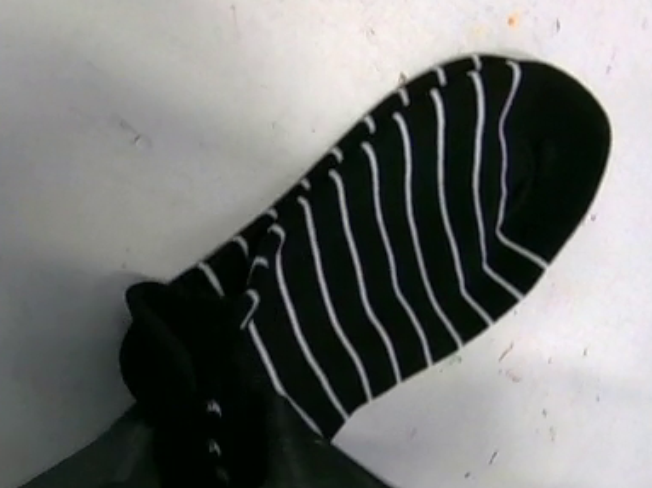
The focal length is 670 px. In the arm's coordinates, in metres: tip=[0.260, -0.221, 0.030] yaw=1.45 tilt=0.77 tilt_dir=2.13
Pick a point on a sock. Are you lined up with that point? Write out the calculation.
Sock: at (429, 220)
Going straight down, the gripper lands at: (217, 406)
Gap right in the image ≈ 0.082 m
Gap up in the image ≈ 0.027 m
Image right, in the arm's axes = (cos(yaw), sin(yaw)) = (cos(1.45), sin(1.45)) = (0.121, 0.993)
Image up, in the arm's axes = (-sin(yaw), cos(yaw)) = (-0.993, 0.121)
Move = gap right × image right + gap up × image up = 0.082 × (0.121, 0.993) + 0.027 × (-0.993, 0.121) = (-0.017, 0.085) m
Target = tip + move = (0.260, -0.221) + (-0.017, 0.085) = (0.243, -0.136) m
Length of the move = √((-0.017)² + 0.085²) = 0.087 m
Lined up (within 0.02 m)? 0.087 ≥ 0.02, so no
